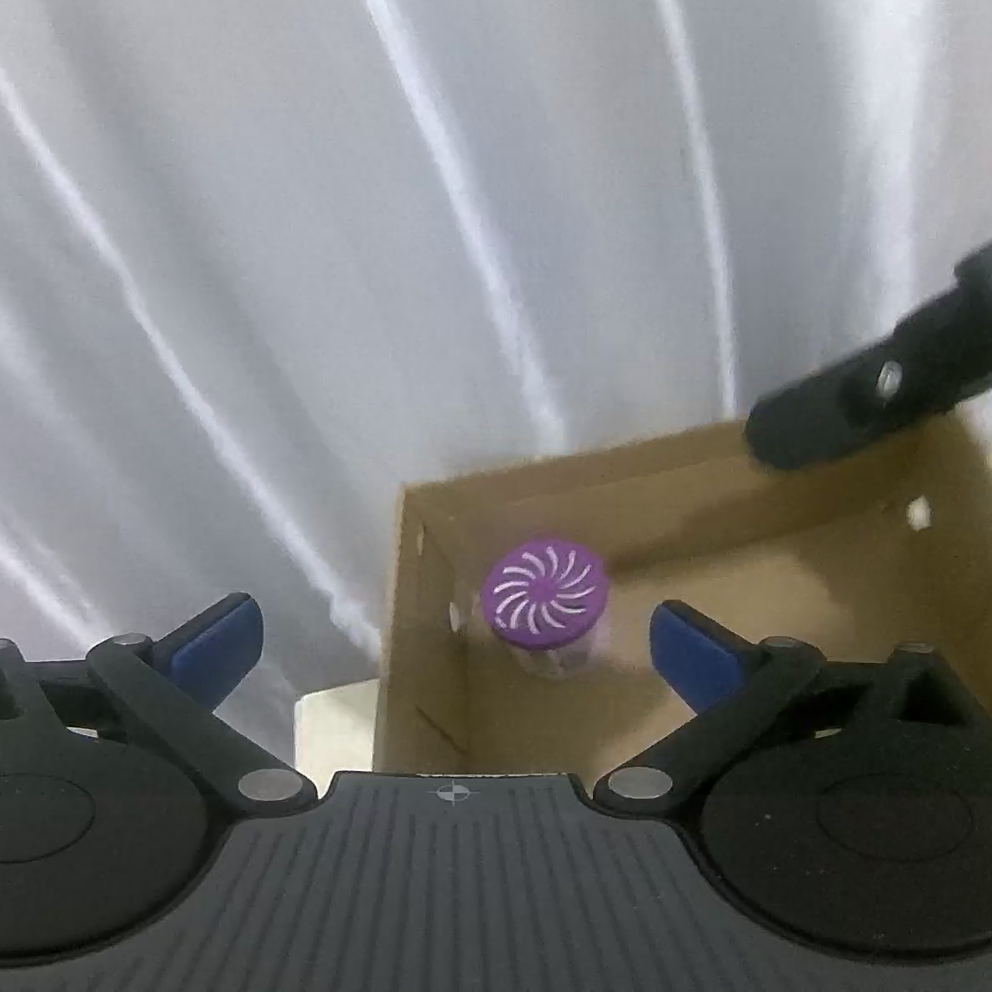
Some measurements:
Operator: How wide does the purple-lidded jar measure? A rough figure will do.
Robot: approximately 6 centimetres
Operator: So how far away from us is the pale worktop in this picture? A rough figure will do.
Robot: approximately 35 centimetres
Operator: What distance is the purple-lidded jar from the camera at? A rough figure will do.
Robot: approximately 31 centimetres
